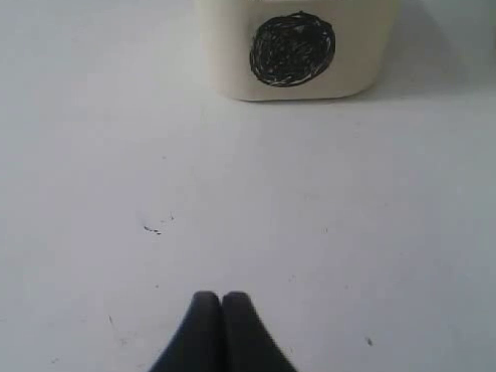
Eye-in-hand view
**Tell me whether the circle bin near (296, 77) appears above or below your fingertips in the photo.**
The circle bin near (296, 77) appears above the fingertips in the photo.

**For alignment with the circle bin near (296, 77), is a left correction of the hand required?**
no

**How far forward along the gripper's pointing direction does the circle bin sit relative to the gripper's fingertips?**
Estimated 288 mm.

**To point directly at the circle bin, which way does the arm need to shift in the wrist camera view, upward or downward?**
In the picture, up.

